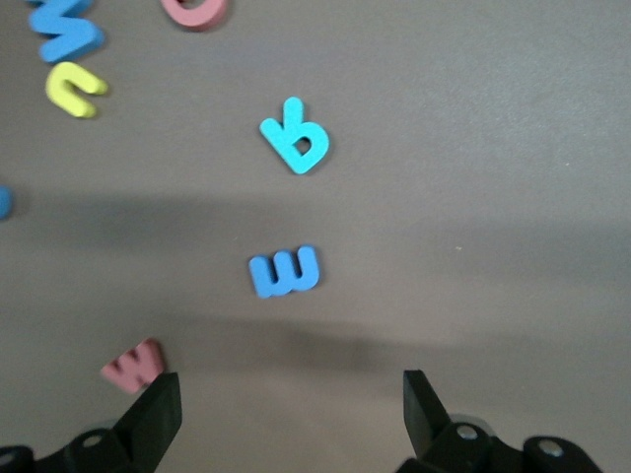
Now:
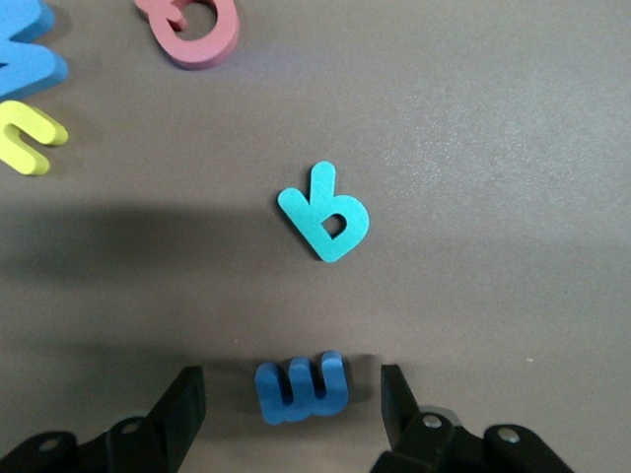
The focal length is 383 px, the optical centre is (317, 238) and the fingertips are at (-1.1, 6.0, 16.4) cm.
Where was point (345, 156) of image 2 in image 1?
[311, 92]
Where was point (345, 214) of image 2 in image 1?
[310, 136]
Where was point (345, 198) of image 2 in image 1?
[310, 124]
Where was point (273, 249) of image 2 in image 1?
[259, 165]
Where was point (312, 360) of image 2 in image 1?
[292, 250]
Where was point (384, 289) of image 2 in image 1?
[343, 194]
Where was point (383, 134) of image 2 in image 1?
[339, 74]
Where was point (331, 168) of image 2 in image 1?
[299, 102]
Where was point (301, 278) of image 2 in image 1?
[281, 187]
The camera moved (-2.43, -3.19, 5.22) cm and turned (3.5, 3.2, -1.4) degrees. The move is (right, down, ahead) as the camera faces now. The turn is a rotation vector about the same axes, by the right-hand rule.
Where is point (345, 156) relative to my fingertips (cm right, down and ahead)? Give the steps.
Same point in image 1: (311, 92)
Lens distortion: small
Corrected for the turn = (311, 92) rotated by (-3.5, -3.2, 1.4) degrees = (293, 118)
Disparity in x = 293 − 345 = -52 px
Pixels from centre = 293 − 317 = -24 px
Depth = (focal length × move right − pixels from centre × move ahead) / disparity = (383 × (-2.43) − (-24) × 5.22) / (-52) = (-930.69 − (-125.28)) / (-52) = -805.41 / (-52) = 15.5 cm
Right of the camera = (x − centre x) × depth / focal length = (345 − 317) × 15.5 / 383 = 1.1 cm
Down from the camera = (y − centre y) × depth / focal length = (156 − 238) × 15.5 / 383 = -3.3 cm
From the fingertips = (right, down, depth) − fingertips = (1.1, -3.3, 15.5) − (-1.1, 6.0, 16.4) = (2.2, -9.3, -0.9) cm
Between the fingers? no
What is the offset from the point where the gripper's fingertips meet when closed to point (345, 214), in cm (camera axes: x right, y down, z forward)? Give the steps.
Same point in image 1: (310, 136)
Lens distortion: small
Corrected for the turn = (310, 136) rotated by (-3.5, -3.2, 1.4) degrees = (291, 160)
Disparity in x = 291 − 345 = -54 px
Pixels from centre = 291 − 317 = -26 px
Depth = (focal length × move right − pixels from centre × move ahead) / disparity = (383 × (-2.43) − (-26) × 5.22) / (-54) = (-930.69 − (-135.72)) / (-54) = -794.97 / (-54) = 14.7 cm
Right of the camera = (x − centre x) × depth / focal length = (345 − 317) × 14.7 / 383 = 1.1 cm
Down from the camera = (y − centre y) × depth / focal length = (214 − 238) × 14.7 / 383 = -0.9 cm
From the fingertips = (right, down, depth) − fingertips = (1.1, -0.9, 14.7) − (-1.1, 6.0, 16.4) = (2.2, -6.9, -1.7) cm
Between the fingers? no
